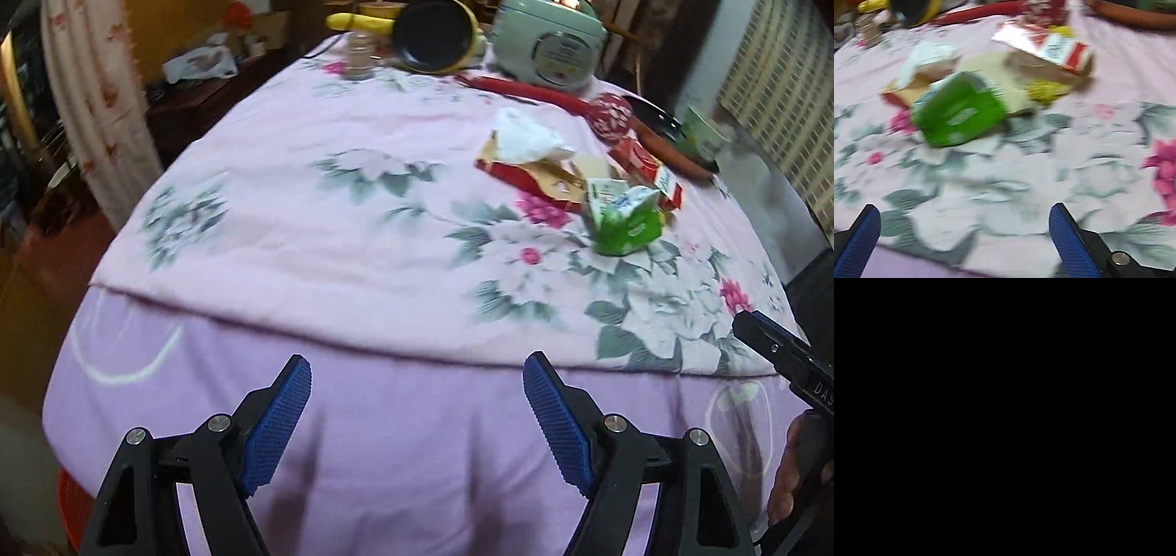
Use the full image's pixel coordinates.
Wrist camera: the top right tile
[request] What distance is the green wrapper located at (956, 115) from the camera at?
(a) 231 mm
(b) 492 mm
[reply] (a) 231 mm
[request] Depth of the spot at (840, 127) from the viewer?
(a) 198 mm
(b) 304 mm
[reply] (b) 304 mm
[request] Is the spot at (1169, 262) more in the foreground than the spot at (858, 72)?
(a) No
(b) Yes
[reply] (b) Yes
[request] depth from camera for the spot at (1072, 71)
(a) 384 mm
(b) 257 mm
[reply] (b) 257 mm
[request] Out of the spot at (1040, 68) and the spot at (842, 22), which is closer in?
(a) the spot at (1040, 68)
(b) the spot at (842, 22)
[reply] (a) the spot at (1040, 68)
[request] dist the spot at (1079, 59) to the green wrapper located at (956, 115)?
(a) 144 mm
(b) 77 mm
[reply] (a) 144 mm
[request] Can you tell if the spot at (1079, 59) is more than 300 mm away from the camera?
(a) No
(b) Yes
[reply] (a) No
